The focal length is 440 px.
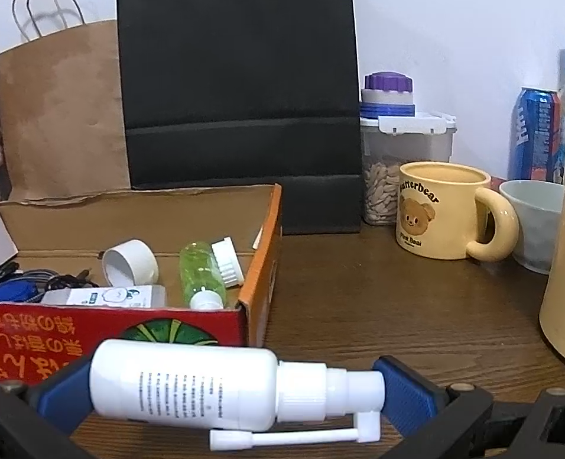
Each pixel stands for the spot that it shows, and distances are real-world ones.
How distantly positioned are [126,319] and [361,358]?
5.91 inches

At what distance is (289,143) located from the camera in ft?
1.502

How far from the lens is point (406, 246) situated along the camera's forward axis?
429 mm

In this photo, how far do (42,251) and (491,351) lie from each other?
454 millimetres

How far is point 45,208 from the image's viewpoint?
428 millimetres

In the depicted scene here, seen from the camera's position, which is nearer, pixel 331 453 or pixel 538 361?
pixel 331 453

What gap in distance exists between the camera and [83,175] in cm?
50.4

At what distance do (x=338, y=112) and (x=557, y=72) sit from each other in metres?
0.383

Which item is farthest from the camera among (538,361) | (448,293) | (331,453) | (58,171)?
(58,171)

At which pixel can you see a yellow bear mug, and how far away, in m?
(444,208), 0.391 m

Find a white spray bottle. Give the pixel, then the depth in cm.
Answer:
(196, 388), 11.7 cm

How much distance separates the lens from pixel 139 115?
0.450 meters

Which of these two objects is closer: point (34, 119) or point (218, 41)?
point (218, 41)

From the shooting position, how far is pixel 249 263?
0.410 metres

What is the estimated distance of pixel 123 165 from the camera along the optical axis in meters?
0.505

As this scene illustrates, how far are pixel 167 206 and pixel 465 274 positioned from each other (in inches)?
11.39

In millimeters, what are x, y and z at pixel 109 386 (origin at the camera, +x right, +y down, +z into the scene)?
(-49, 45, 113)

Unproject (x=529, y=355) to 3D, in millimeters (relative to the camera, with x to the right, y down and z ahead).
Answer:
(170, 82, 257)

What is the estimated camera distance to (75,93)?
0.484 meters
